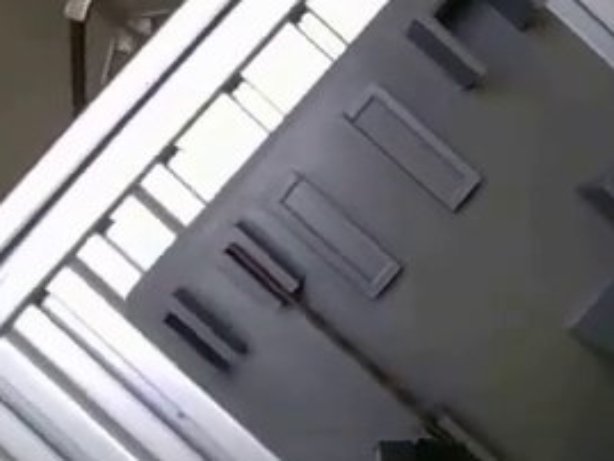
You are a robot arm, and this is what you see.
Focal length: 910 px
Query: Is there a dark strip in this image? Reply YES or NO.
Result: YES
